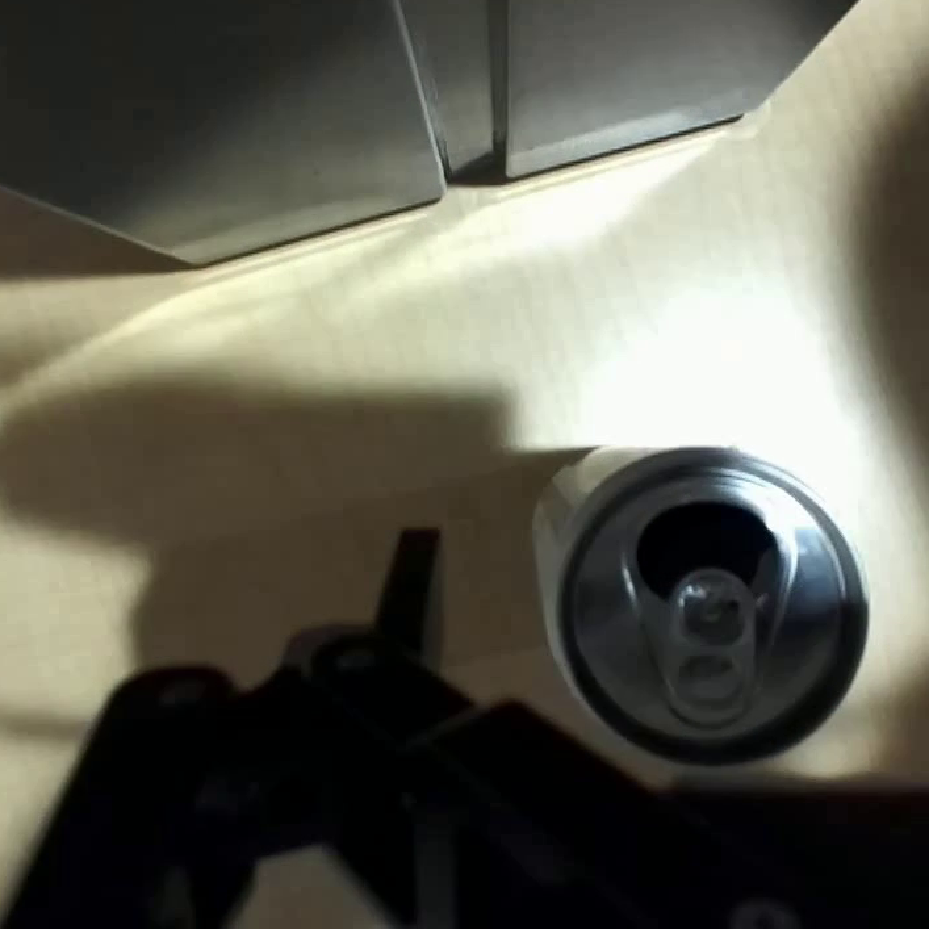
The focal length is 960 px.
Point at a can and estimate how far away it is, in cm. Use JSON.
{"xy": [695, 556], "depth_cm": 16.8}
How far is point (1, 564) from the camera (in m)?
0.30
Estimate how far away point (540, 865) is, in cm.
8.1
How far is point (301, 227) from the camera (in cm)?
28.5
